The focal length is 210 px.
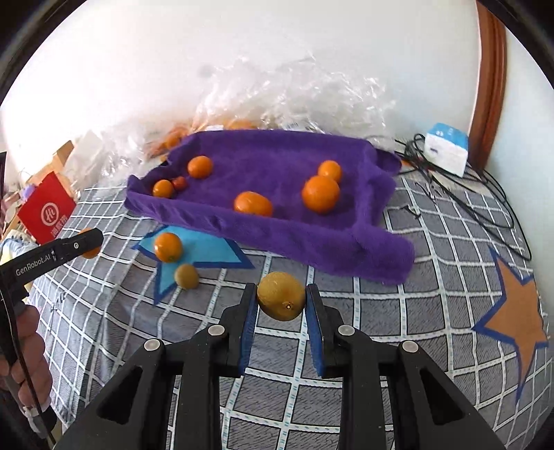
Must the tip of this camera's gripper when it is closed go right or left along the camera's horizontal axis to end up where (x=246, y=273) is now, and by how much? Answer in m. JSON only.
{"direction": "left", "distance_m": 0.035}

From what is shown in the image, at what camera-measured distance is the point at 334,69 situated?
0.34 meters

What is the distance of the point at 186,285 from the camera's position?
0.19 meters

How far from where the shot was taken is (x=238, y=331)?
2.95 inches

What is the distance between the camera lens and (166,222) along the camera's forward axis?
0.25 metres

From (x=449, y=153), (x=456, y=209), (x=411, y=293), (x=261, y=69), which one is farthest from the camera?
(x=261, y=69)

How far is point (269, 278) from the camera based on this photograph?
0.11 m

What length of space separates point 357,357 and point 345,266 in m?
0.13

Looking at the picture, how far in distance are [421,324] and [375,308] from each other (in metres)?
0.05

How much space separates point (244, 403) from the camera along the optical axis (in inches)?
4.72

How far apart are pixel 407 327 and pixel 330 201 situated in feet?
0.47

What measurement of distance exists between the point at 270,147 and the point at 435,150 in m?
0.30

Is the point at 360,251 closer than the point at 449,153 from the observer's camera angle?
Yes

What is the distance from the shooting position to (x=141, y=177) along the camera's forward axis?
344 millimetres

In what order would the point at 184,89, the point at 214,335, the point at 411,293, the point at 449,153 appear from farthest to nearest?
the point at 184,89 → the point at 449,153 → the point at 411,293 → the point at 214,335

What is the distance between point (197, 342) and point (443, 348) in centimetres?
17.6

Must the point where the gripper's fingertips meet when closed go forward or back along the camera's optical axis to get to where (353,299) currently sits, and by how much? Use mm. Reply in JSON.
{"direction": "forward", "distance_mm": 41}

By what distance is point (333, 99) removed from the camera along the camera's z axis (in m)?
0.34

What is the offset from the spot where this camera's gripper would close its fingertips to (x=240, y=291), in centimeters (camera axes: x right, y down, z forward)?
(-3.8, 1.5, 5.9)

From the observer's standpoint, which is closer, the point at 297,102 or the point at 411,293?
the point at 411,293

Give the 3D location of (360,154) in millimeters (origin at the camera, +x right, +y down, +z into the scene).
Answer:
(117, -119, 283)

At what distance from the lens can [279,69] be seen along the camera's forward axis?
1.132ft

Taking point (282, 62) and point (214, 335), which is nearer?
point (214, 335)

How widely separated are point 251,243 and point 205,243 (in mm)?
56

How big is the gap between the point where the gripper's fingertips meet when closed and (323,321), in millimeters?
51

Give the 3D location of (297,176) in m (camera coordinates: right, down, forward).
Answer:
(0.023, -0.081, 0.287)

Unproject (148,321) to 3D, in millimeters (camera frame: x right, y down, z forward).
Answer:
(-129, 84, 167)
